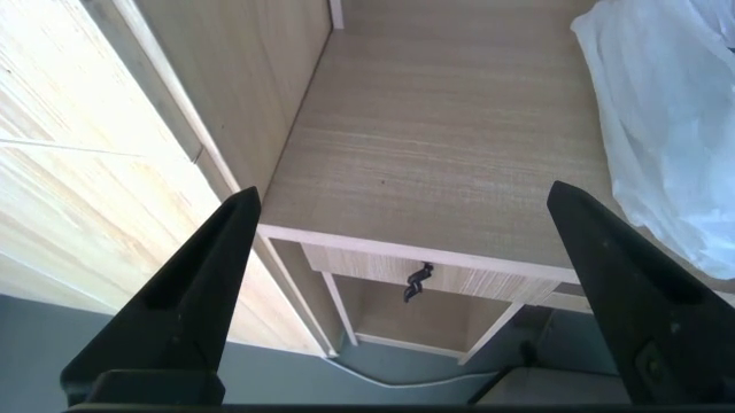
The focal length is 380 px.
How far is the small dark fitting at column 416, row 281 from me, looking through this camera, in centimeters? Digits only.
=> 40.6
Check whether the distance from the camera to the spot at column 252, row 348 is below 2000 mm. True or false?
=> True.
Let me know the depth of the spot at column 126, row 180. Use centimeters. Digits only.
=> 31.6
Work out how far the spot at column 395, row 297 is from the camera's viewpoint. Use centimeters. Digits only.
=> 95.3
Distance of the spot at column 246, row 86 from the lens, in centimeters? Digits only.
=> 32.5
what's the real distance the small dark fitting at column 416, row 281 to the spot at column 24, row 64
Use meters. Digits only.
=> 0.358
